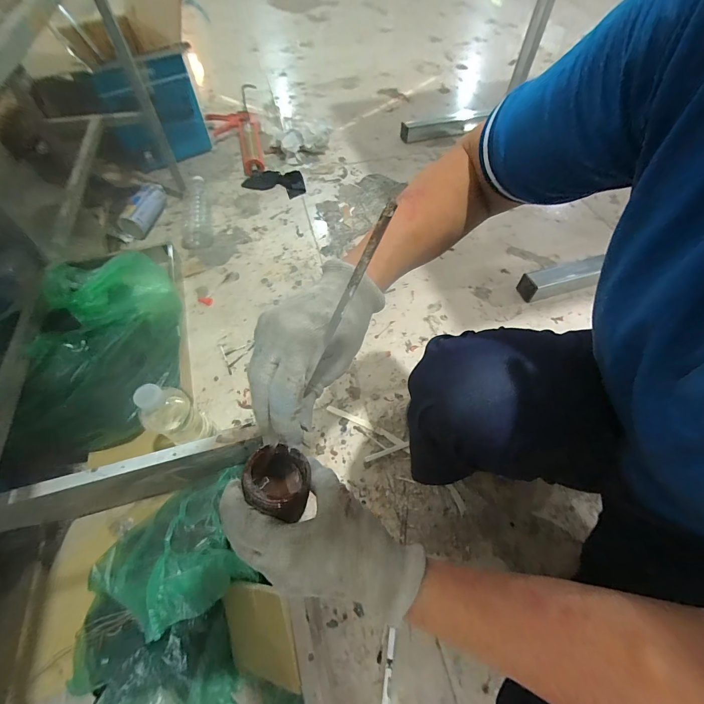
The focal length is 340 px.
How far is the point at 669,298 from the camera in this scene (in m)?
0.20

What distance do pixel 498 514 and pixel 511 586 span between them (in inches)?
14.31

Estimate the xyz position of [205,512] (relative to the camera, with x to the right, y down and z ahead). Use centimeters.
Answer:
(-17.9, 19.6, 41.2)

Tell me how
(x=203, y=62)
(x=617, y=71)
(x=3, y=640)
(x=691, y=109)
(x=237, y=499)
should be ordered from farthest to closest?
(x=203, y=62), (x=3, y=640), (x=237, y=499), (x=617, y=71), (x=691, y=109)

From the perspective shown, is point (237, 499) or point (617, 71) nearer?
point (617, 71)

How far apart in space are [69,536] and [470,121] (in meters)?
1.53

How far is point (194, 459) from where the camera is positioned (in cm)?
45.4

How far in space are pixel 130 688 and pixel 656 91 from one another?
0.66 meters

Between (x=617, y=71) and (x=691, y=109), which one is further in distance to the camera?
(x=617, y=71)

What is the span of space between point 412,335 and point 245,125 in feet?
3.04

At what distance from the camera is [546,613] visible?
8.25 inches

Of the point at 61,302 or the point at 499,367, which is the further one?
the point at 61,302

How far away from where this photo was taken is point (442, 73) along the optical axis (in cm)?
136.6

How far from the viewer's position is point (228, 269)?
83.9 cm

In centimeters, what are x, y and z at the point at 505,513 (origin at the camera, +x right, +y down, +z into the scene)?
(25.0, 26.3, 54.9)

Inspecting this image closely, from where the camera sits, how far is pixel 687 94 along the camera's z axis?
16.4 centimetres

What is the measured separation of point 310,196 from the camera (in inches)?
38.96

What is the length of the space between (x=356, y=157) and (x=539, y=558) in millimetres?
1139

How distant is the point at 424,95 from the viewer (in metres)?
1.27

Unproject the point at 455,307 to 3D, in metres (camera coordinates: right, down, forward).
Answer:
(0.239, -0.102, 0.776)

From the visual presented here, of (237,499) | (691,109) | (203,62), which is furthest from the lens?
(203,62)

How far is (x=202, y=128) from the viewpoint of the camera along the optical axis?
104.7cm

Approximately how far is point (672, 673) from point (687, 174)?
0.863 ft
